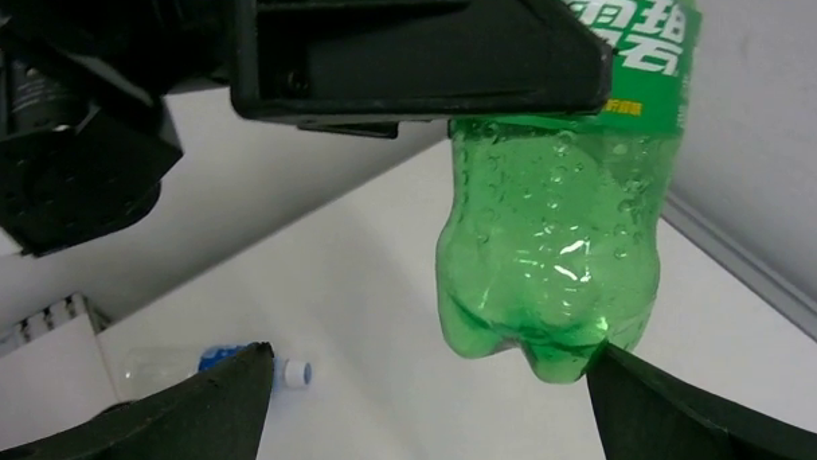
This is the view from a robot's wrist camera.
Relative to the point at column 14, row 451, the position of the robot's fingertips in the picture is higher.
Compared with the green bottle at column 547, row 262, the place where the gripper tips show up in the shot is lower.
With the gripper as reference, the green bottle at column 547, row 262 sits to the right.
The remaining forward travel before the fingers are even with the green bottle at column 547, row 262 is 0.6 cm.
